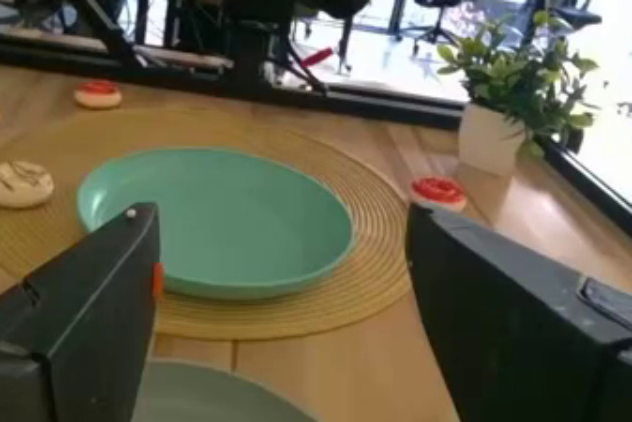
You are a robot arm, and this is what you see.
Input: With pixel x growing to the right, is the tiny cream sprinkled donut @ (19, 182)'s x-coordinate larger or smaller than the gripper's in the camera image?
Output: Smaller
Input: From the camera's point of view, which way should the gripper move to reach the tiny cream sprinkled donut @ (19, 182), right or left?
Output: Left
